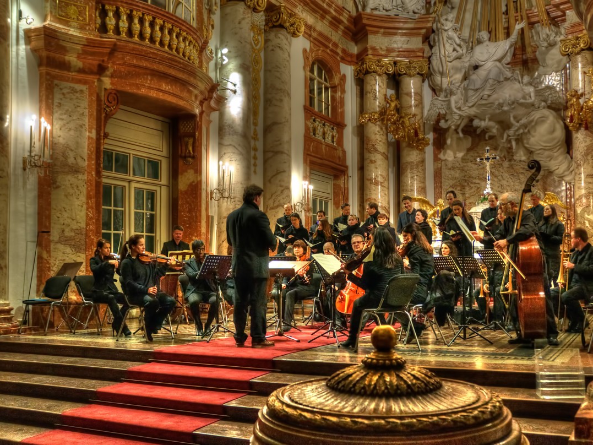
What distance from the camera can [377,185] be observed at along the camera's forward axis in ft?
55.8

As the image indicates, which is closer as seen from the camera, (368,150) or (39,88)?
(39,88)

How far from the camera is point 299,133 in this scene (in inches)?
606

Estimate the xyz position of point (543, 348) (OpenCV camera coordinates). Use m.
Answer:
(2.56, 1.31, 6.44)

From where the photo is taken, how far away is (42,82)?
9.83 meters

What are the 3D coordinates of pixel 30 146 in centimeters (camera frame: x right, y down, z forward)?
(-401, -115, 954)

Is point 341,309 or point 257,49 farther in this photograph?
point 257,49

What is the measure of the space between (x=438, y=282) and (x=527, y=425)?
10.9 ft

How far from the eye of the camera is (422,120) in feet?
58.5

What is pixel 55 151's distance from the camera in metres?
9.89

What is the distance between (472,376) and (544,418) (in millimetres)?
786

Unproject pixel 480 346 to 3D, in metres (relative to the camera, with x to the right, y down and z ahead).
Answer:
(2.07, 1.39, 6.99)

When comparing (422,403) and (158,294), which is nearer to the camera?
(422,403)

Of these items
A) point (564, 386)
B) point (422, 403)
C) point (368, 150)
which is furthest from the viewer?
point (368, 150)

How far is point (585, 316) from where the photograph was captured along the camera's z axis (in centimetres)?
780

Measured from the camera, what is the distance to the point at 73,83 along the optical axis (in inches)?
398

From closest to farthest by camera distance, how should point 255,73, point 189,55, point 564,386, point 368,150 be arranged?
point 564,386 < point 189,55 < point 255,73 < point 368,150

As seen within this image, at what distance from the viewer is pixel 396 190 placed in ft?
60.1

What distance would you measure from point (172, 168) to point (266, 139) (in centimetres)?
265

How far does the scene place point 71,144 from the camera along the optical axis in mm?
10026

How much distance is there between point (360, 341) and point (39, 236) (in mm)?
5257

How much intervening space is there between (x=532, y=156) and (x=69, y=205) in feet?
40.7

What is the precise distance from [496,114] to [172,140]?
9.01 m
